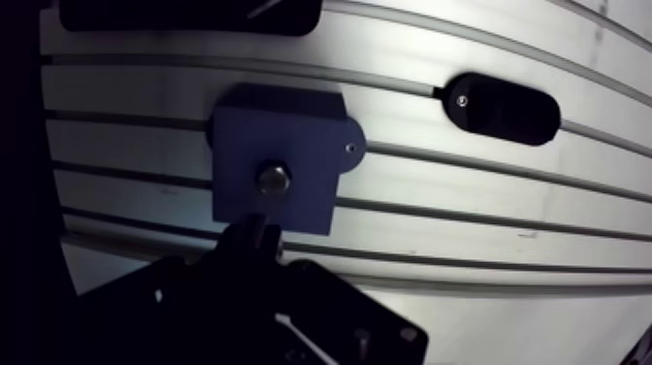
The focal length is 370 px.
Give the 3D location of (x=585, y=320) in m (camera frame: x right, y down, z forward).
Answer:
(0.334, 0.162, 0.364)

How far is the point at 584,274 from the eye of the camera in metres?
0.344

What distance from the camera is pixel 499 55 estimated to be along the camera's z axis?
0.796ft

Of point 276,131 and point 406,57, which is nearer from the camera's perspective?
point 276,131

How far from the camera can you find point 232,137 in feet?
0.667

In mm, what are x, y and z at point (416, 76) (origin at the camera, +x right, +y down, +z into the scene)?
(68, -84, 253)

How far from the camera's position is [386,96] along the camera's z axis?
0.261 metres

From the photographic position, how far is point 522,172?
29.2 cm

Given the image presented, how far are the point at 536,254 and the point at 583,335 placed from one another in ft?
0.626

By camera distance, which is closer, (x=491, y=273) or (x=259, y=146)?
(x=259, y=146)

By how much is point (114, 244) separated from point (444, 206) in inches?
12.22

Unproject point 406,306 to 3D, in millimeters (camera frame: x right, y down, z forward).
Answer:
(81, 110, 343)

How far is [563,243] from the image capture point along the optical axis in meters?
0.321

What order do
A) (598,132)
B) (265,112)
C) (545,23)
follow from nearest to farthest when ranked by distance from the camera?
1. (265,112)
2. (545,23)
3. (598,132)

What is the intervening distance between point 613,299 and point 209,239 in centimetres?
48.0

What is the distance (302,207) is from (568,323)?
1.242 feet

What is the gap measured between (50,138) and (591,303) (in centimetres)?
61.1

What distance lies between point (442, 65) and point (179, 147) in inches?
8.28

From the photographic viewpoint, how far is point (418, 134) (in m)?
0.274

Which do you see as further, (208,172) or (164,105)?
(208,172)

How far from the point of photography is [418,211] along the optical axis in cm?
31.1

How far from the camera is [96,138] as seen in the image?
27.5cm

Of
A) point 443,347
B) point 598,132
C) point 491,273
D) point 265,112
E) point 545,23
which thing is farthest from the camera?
point 443,347
